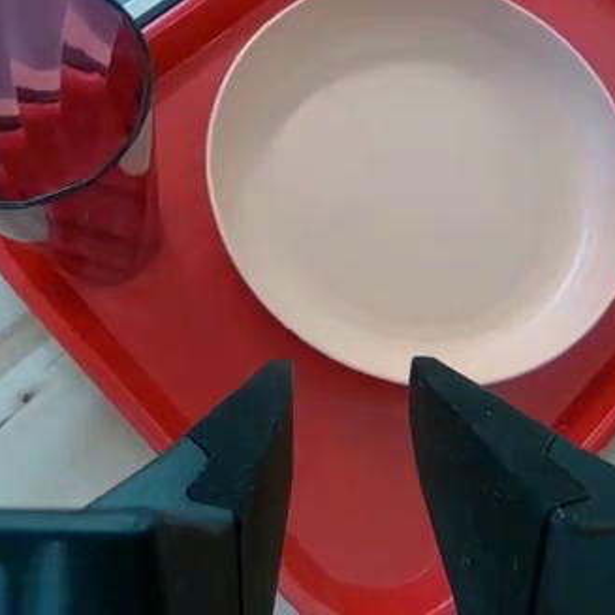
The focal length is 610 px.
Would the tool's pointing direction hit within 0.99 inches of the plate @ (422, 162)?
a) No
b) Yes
a)
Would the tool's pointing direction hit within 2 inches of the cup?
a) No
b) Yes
a)
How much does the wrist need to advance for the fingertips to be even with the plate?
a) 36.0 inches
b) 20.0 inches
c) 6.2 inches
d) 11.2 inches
d)
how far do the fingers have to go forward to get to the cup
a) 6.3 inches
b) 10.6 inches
a)
